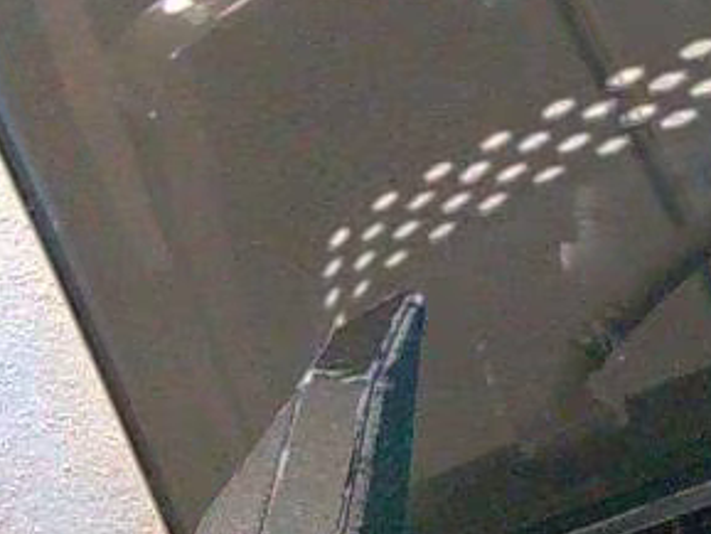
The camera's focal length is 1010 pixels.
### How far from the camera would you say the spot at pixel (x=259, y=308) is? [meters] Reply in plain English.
Maybe 0.362m.

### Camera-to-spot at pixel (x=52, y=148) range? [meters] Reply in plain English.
Estimated at 0.356m.

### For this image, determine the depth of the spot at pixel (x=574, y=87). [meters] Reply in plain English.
Around 0.329m.

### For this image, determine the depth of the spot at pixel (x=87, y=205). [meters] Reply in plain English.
Estimated at 0.359m.

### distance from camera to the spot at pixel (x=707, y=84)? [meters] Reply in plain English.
Its depth is about 0.324m.

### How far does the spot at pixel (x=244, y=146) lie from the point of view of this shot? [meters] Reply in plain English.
That's 0.346m.

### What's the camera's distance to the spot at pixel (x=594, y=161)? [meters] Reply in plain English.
Somewhere near 0.336m.

